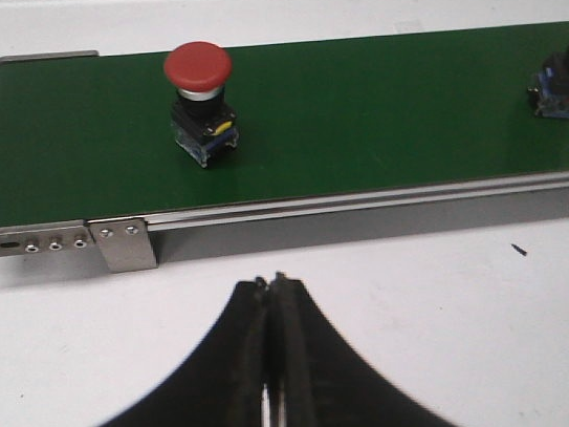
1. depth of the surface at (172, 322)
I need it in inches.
14.3 in
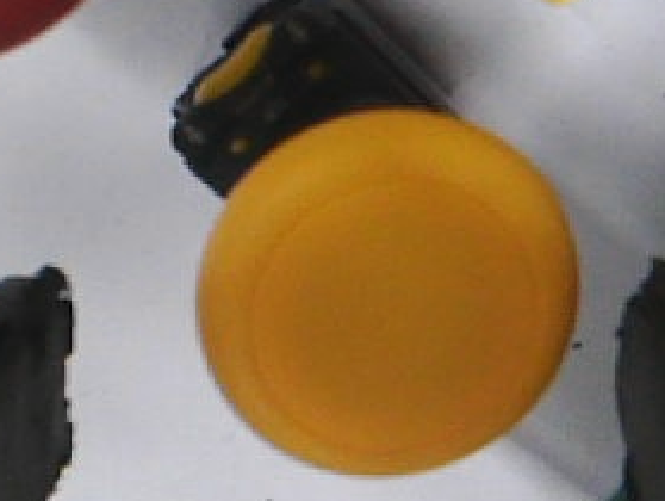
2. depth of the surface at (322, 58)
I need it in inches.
5.7 in
